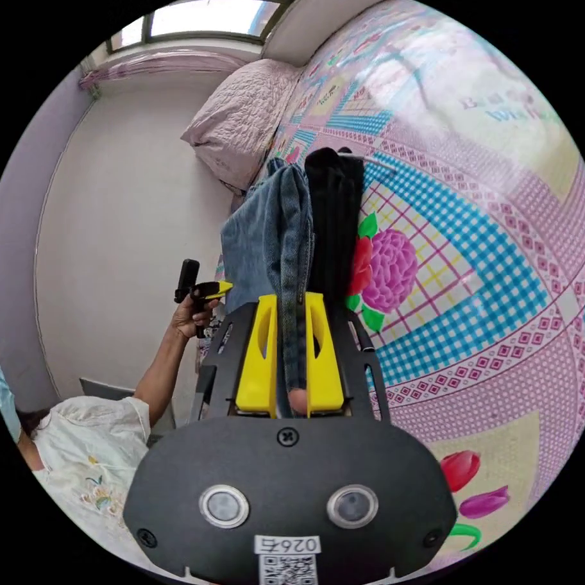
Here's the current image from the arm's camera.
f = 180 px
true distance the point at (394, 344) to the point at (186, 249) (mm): 1643
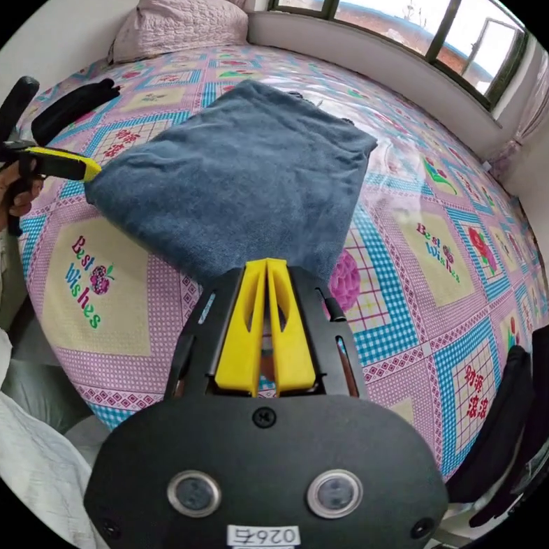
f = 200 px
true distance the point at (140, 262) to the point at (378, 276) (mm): 315
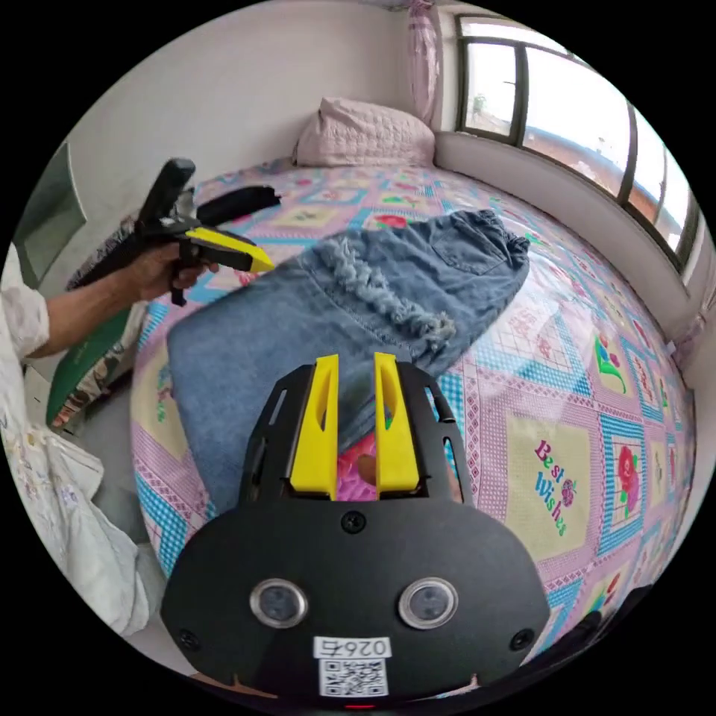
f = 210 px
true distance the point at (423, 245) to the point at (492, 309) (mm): 219
